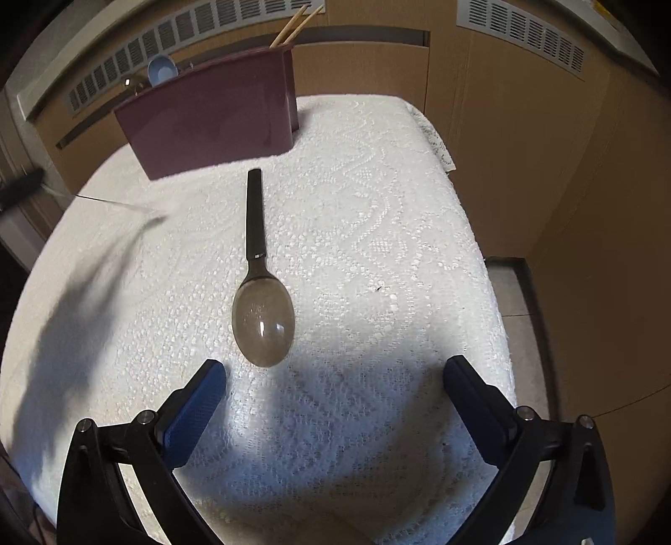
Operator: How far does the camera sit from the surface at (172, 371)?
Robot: 0.113 m
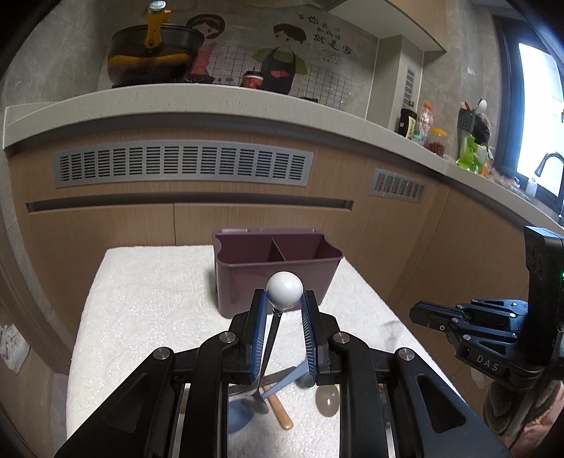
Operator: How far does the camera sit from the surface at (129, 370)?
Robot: 0.181 m
